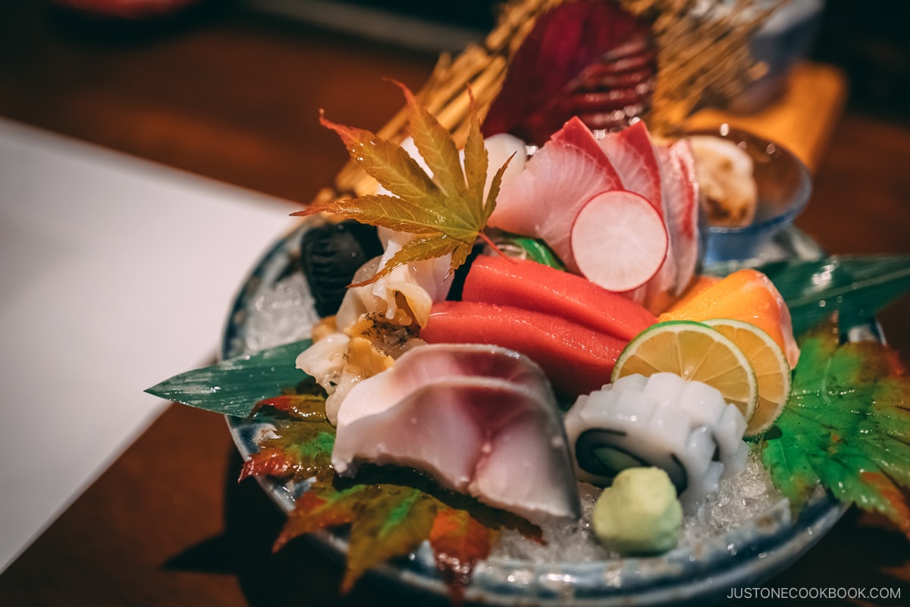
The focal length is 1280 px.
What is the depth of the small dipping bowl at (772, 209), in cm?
45.5
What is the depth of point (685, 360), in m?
0.342
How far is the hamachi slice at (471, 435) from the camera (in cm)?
33.5
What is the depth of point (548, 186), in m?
0.392
